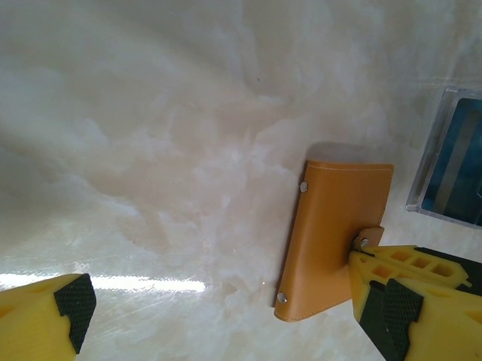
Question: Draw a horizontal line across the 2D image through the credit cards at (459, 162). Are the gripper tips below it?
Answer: yes

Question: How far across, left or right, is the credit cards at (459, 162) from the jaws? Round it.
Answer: 7 inches right

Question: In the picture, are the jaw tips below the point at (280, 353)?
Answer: no

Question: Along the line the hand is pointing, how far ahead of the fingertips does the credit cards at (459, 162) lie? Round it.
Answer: 6 inches

